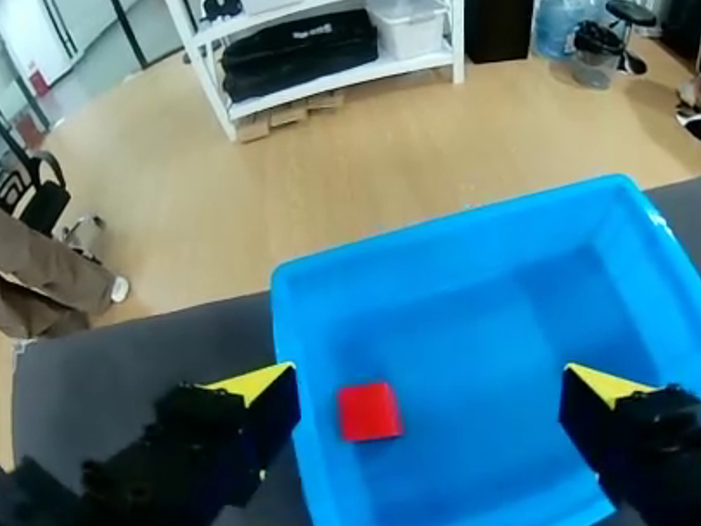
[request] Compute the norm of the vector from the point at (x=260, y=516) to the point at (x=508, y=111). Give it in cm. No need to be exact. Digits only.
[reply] 157
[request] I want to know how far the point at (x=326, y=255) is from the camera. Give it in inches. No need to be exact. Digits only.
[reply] 7
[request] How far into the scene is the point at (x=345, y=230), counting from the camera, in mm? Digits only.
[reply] 1204
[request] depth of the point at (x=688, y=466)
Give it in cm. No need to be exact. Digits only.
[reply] 3
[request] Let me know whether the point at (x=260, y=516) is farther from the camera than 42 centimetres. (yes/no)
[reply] No
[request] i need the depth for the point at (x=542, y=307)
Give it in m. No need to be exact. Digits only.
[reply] 0.22
